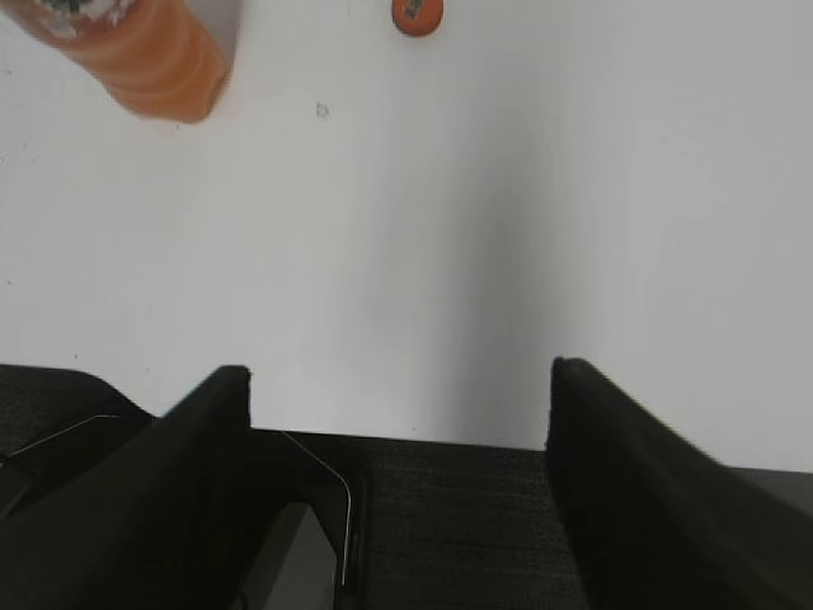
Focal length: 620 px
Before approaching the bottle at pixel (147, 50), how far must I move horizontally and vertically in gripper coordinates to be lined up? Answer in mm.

104 millimetres to the left, 53 millimetres up.

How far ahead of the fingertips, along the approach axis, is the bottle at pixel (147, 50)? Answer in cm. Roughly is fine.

Around 18 centimetres.

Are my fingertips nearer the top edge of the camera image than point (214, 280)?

No.

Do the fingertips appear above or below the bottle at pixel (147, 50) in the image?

Below.

